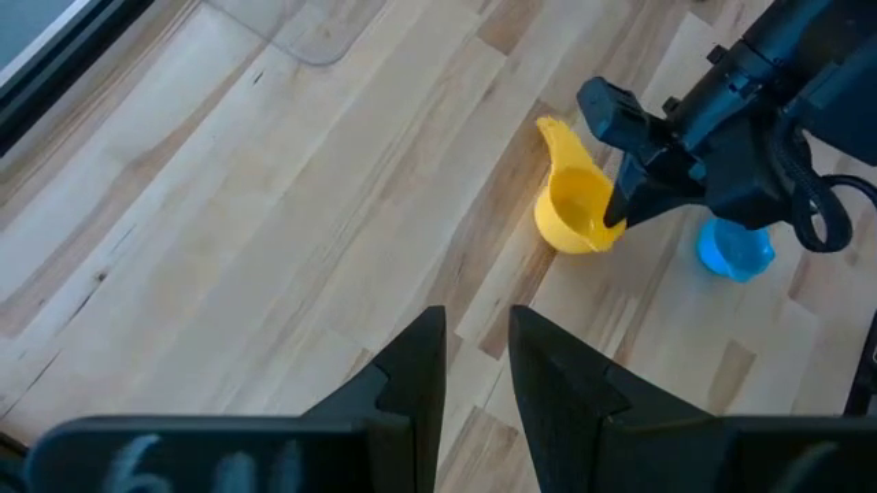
What's the straight-line gap from fingertip to the yellow cup at pixel (573,197)? Give it in cm.
=> Approximately 29.2 centimeters
Please report the distance between the fingertips and the blue cup at pixel (735,251). Give it in cm.
=> Approximately 39.5 centimeters
